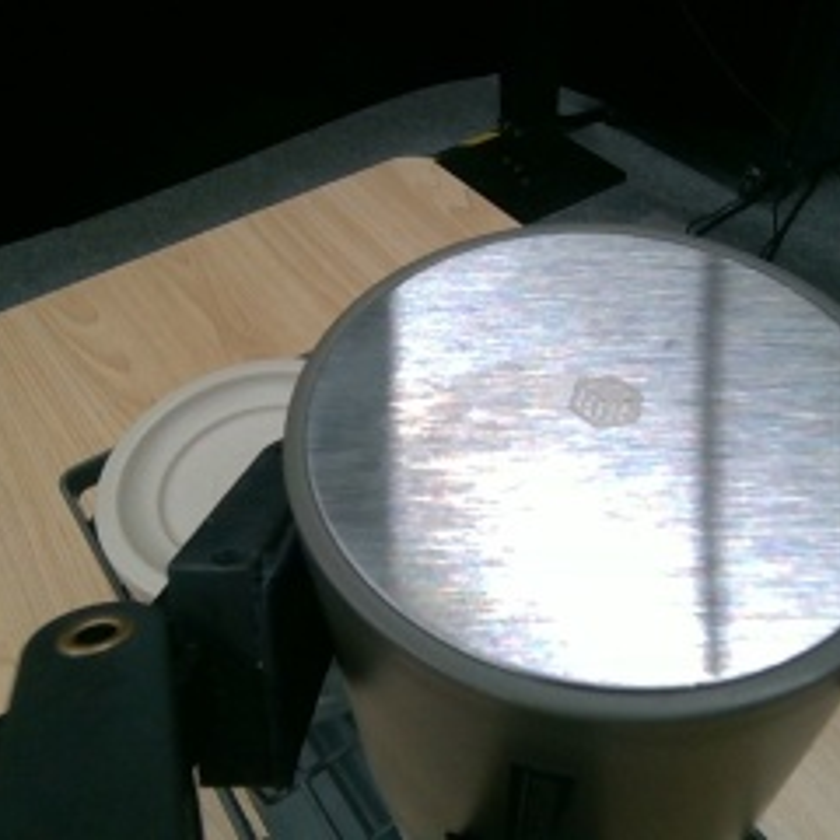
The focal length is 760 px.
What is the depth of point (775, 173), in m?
1.48
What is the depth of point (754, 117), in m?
1.42
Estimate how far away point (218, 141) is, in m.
1.41
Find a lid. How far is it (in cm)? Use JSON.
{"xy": [194, 442], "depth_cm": 20.2}
